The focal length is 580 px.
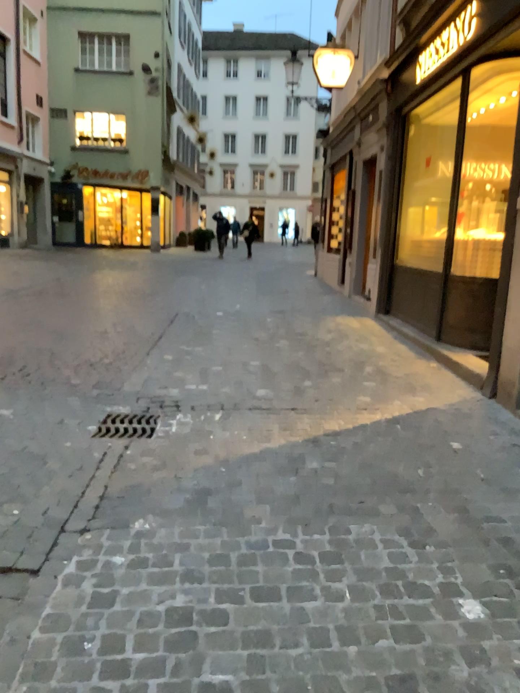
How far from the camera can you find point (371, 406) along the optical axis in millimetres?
3820

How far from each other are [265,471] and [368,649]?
1224 mm

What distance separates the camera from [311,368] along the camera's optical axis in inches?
184

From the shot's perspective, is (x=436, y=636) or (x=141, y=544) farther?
(x=141, y=544)

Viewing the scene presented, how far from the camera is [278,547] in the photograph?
2.22 meters

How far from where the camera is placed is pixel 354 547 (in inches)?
87.7

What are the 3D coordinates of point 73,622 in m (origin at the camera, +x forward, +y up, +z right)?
(1.79, -0.88, -0.58)

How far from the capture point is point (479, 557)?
217 cm

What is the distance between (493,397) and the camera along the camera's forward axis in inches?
159

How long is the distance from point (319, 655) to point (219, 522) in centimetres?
79

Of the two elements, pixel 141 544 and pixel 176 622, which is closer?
pixel 176 622

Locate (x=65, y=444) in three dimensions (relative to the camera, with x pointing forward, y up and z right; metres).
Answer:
(3.12, -0.57, -1.05)

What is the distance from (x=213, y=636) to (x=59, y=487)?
1.21m

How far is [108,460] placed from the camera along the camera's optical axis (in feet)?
9.70

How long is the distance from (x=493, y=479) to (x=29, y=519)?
2107 mm

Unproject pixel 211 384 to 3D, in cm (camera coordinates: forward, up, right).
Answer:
(425, -33, -35)

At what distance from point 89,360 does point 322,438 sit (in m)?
2.29

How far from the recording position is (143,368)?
459cm

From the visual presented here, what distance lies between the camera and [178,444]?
3188 millimetres

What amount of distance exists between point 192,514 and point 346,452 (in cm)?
102
